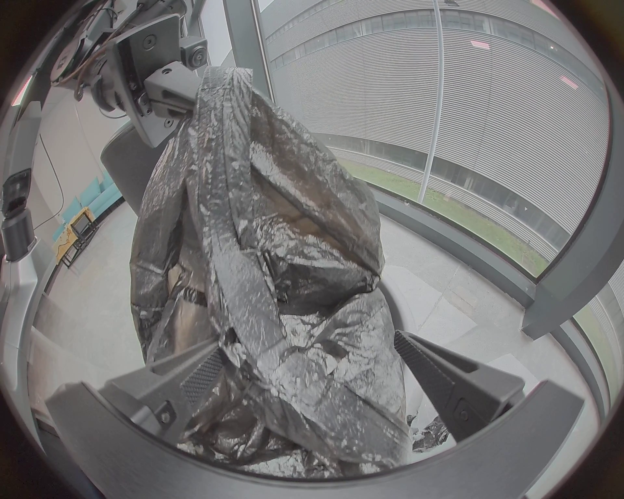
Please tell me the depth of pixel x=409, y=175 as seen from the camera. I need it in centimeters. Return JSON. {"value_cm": 49.5}
